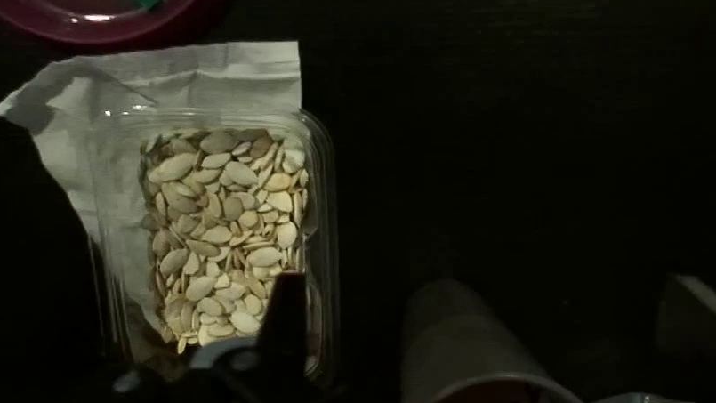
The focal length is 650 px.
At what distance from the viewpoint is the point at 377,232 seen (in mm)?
447

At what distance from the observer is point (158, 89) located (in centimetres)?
40.2

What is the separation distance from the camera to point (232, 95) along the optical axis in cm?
41.0

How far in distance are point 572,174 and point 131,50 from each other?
0.962 feet

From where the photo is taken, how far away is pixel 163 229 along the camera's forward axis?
415 mm

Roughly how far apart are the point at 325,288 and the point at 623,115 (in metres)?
0.226

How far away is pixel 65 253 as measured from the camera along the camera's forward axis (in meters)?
0.448

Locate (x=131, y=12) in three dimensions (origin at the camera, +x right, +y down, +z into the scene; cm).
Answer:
(-13.9, -11.6, 40.6)

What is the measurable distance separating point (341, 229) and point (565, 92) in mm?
171

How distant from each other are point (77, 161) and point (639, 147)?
1.212 ft

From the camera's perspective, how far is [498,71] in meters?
0.422

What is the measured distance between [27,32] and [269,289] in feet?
0.703

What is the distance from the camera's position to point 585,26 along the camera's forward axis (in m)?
0.416

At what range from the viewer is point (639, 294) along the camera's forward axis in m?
0.459

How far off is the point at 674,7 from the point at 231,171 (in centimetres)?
29.4

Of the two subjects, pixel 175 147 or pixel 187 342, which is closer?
pixel 175 147

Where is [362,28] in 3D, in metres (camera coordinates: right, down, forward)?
(0.003, -0.109, 0.415)

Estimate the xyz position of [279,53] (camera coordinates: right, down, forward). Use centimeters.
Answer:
(-4.7, -8.8, 39.3)

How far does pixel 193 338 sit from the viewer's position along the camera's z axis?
0.433 m

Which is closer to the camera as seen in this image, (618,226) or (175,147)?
(175,147)
